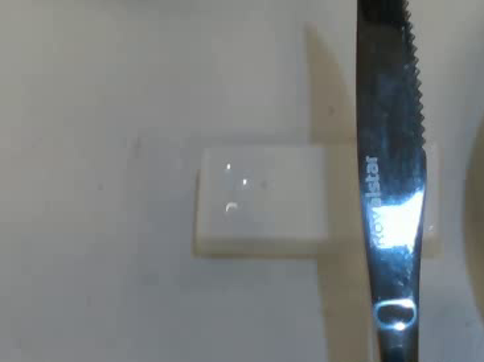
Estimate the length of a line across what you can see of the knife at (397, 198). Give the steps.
Physical span ≈ 1.3 cm
Opposite edges: (361, 201), (423, 197)
Apparent span = √((423 - 361)² + (201 - 197)²) = 62 px
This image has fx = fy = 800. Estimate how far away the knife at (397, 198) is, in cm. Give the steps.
Distance = focal length · physical span / apparent span = 800 · 1.3 / 62 = 16.8 cm
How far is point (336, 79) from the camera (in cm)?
26.8
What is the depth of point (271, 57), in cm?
27.3
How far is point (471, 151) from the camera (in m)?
0.256
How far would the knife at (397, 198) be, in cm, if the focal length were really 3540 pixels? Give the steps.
Distance = focal length · physical span / apparent span = 3540 · 1.3 / 62 = 74.2 cm
